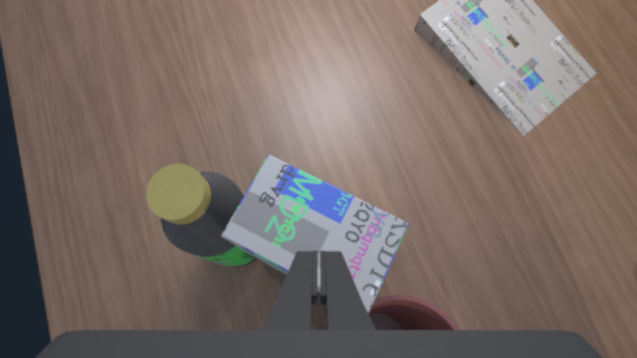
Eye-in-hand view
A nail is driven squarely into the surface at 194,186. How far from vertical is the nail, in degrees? 0°
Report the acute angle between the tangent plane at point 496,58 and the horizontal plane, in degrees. 9°
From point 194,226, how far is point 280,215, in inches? 2.1 in
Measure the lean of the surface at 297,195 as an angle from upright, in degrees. 90°
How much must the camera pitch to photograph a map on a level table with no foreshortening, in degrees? 17°
